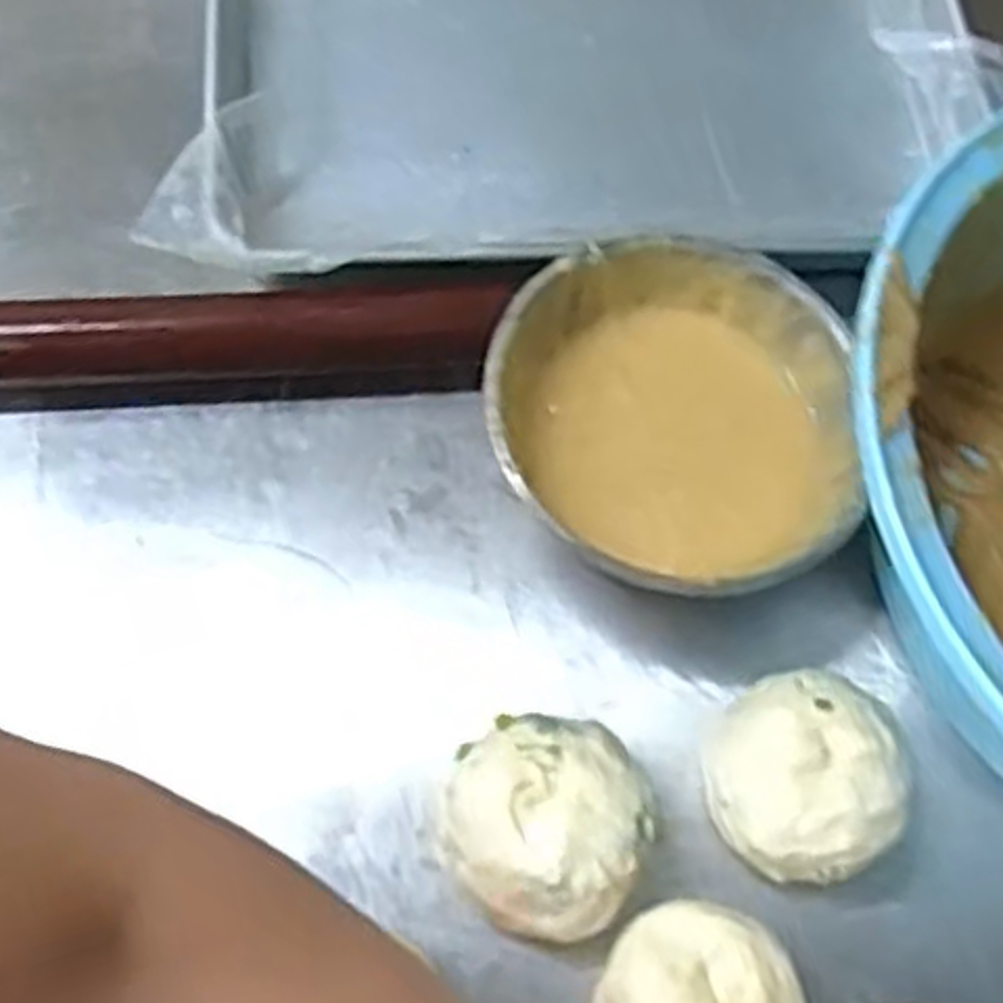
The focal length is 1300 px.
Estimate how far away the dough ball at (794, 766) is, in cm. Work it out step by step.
Endpoints: (806, 670), (806, 890)
Real size ≈ 8.9 cm
Size in pixels = 890 - 670 = 220 px
Distance from the camera = focal length * real size / size in pixels = 1300 * 8.9 / 220 = 52.6 cm
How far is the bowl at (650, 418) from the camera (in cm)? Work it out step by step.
Endpoints: (486, 418), (851, 418)
Real size ≈ 16.4 cm
Size in pixels = 851 - 486 = 365 px
Distance from the camera = focal length * real size / size in pixels = 1300 * 16.4 / 365 = 58.4 cm
